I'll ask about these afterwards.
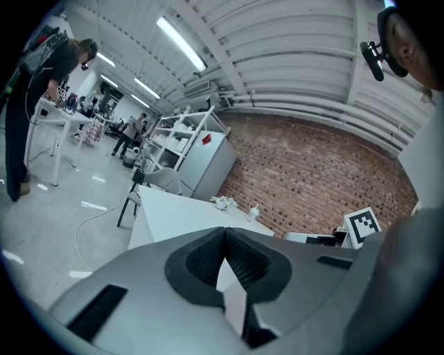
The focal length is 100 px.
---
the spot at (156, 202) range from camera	0.47m
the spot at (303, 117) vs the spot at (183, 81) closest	The spot at (303, 117)
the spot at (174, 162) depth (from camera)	2.02m
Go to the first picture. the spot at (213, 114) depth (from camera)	1.77m
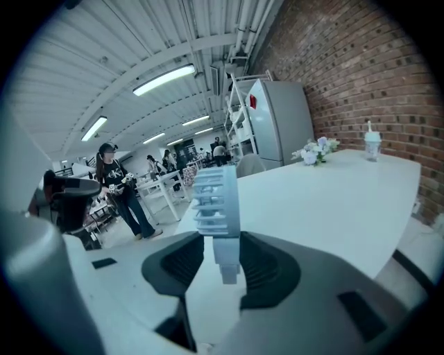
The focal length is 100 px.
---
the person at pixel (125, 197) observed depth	1.32m
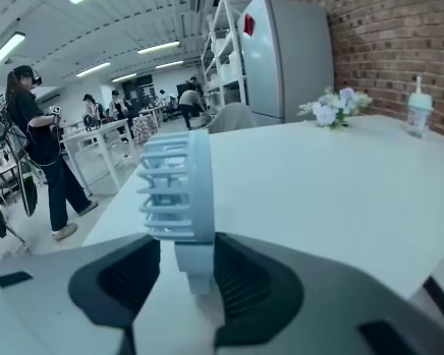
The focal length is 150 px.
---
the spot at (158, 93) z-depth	4.04m
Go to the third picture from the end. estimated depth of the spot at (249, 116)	2.11m
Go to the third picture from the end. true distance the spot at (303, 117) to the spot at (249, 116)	1.09m
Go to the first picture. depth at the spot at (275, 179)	1.45m
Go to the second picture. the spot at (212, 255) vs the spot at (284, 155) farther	The spot at (284, 155)
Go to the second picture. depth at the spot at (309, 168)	0.44m
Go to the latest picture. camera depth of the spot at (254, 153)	0.40m
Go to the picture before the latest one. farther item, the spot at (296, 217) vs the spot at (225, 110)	The spot at (225, 110)
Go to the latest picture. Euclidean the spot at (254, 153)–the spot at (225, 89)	2.18m
